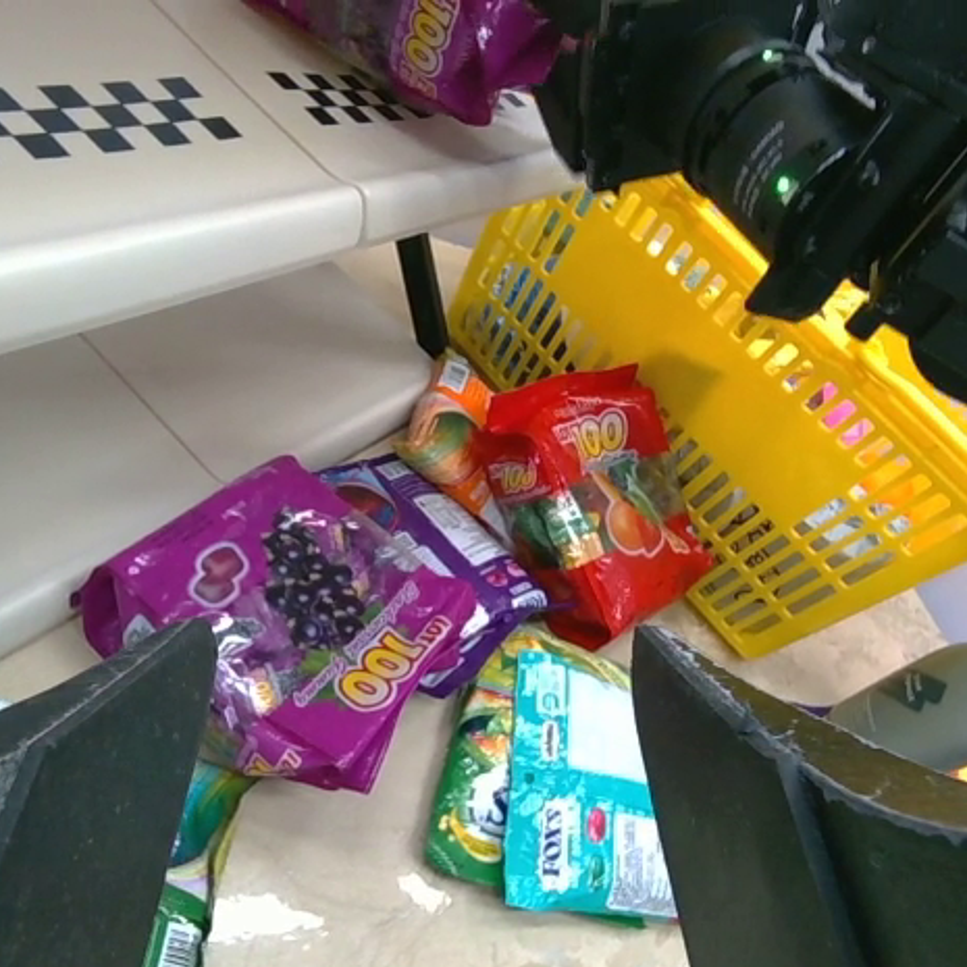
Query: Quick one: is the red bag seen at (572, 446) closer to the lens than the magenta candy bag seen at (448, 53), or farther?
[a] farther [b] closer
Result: a
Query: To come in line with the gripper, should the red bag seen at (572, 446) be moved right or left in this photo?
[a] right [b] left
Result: b
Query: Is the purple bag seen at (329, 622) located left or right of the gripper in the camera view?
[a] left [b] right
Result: a
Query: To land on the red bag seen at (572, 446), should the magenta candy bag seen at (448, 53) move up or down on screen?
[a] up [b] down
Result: b
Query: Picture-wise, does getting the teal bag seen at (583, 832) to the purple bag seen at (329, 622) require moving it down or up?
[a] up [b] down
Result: a
